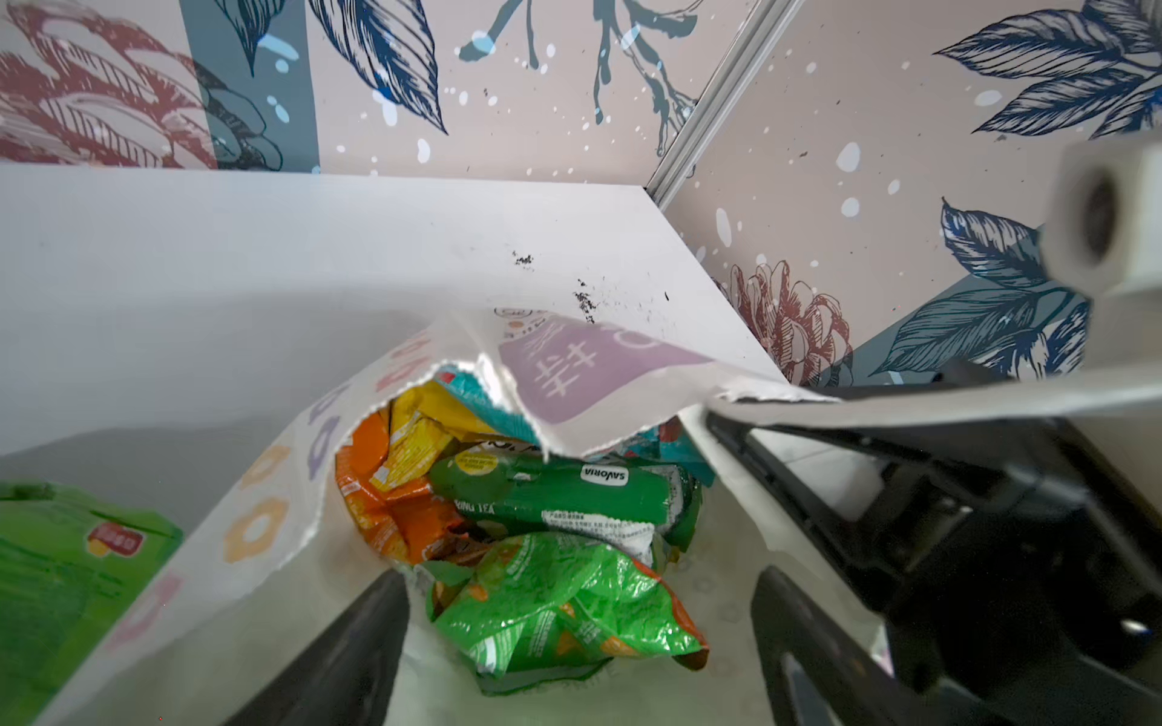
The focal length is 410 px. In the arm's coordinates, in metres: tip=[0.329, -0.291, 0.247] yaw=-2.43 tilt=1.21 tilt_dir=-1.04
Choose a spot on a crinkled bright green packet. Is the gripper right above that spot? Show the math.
Crinkled bright green packet: at (566, 603)
Going straight down, the gripper lands at: (417, 672)
Error right in the picture ≈ 0.042 m
Error up in the picture ≈ 0.018 m
Picture right, in the arm's axes = (cos(yaw), sin(yaw)) = (cos(-2.43), sin(-2.43)) = (-0.757, -0.653)
Picture up, in the arm's axes = (-sin(yaw), cos(yaw)) = (0.653, -0.757)
Move = error right · picture right + error up · picture up = 0.042 · (-0.757, -0.653) + 0.018 · (0.653, -0.757) = (-0.020, -0.041) m
Goal = tip + move = (0.329, -0.291) + (-0.020, -0.041) = (0.309, -0.332) m
Length of the move = √((-0.020)² + (-0.041)²) = 0.046 m
Lined up (within 0.02 m)? 0.046 ≥ 0.02, so no
